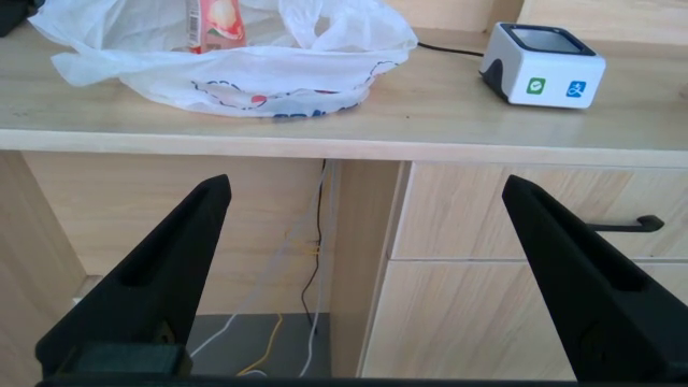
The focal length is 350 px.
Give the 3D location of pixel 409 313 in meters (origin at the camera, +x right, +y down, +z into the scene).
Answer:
(0.085, 0.145, 0.461)

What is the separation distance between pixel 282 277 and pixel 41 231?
620mm

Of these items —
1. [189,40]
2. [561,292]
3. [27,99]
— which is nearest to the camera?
[561,292]

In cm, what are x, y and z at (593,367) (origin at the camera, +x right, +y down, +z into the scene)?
(5.9, 3.9, 8.4)

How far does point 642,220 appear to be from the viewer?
0.387 metres

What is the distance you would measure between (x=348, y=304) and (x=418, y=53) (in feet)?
1.500

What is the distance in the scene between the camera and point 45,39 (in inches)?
18.80

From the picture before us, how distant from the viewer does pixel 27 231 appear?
2.672 ft

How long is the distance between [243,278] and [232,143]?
2.897ft

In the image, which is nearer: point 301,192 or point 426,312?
point 426,312

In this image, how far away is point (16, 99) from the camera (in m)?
0.321

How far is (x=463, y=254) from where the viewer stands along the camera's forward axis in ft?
1.324

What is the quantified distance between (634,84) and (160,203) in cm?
99.2

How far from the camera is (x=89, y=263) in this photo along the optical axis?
1.040 metres

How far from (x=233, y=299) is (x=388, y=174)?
3.115ft

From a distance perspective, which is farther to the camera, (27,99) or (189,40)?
(189,40)

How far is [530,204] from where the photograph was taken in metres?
0.115

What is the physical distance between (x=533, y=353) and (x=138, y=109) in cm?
62.0

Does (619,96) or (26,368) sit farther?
(26,368)

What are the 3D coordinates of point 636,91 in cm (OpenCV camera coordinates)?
(39.7, -15.0, 47.4)

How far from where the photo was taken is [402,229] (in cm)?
36.9

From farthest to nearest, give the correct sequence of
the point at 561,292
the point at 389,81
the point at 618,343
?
the point at 389,81 > the point at 561,292 > the point at 618,343

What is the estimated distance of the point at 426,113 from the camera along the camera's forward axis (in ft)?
1.180
